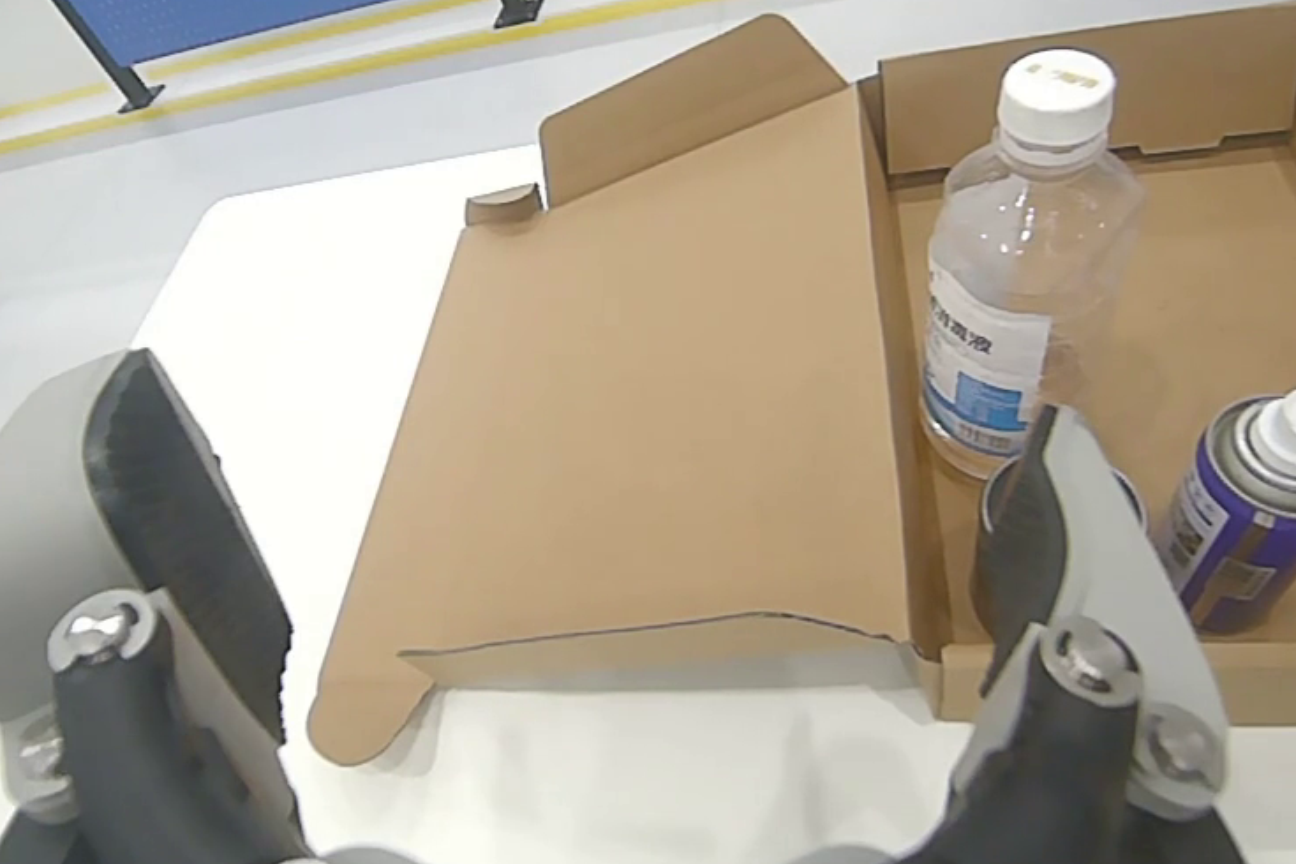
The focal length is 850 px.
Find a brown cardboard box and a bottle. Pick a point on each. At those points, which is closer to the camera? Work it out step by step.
Brown cardboard box: at (662, 445), depth ≈ 37.3 cm
Bottle: at (1037, 219), depth ≈ 25.3 cm
Compare the depths: 25.3 < 37.3
Closer: bottle
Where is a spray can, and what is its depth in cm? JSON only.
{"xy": [1281, 471], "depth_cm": 23.2}
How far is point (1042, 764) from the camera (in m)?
0.073
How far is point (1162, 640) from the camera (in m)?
0.086
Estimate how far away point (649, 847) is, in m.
0.316
